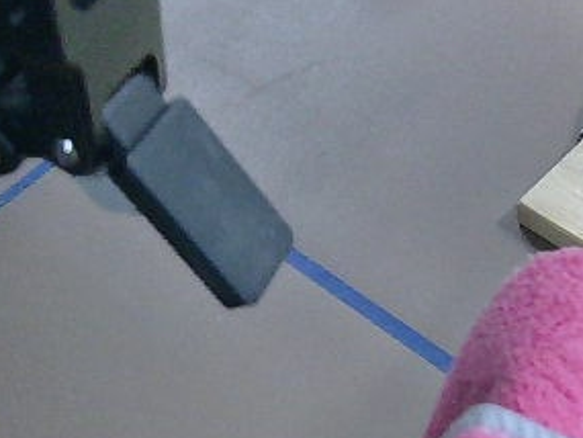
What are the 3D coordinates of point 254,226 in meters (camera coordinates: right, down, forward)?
(-0.008, 0.002, 0.199)

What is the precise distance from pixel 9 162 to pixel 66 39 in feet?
0.110

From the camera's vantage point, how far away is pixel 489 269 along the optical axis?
497 millimetres

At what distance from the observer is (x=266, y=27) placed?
2.115 feet

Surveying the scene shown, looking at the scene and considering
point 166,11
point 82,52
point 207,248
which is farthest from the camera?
point 166,11

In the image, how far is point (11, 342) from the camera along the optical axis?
1.688 ft

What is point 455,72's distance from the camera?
1.942ft

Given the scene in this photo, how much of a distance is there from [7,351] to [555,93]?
34.8cm

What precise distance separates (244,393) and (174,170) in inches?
11.93

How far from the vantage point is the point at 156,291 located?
522mm

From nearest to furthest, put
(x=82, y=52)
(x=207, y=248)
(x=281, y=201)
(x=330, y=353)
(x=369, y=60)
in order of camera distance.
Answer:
(x=82, y=52) → (x=207, y=248) → (x=330, y=353) → (x=281, y=201) → (x=369, y=60)

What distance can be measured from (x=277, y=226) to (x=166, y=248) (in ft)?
1.122

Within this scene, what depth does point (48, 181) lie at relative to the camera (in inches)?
23.12

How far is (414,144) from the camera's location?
0.561 m

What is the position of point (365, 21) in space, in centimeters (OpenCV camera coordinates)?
(4.8, -12.9, 63.4)

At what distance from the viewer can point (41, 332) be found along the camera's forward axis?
0.515 m

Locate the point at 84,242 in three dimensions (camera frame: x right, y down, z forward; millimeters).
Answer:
(-120, 14, 552)

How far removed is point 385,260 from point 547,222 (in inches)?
3.43

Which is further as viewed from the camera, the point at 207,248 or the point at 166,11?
the point at 166,11

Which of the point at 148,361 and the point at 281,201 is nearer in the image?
the point at 148,361

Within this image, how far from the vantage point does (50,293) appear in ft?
1.745

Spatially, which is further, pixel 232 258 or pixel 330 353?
pixel 330 353

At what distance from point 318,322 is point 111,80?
33.2cm
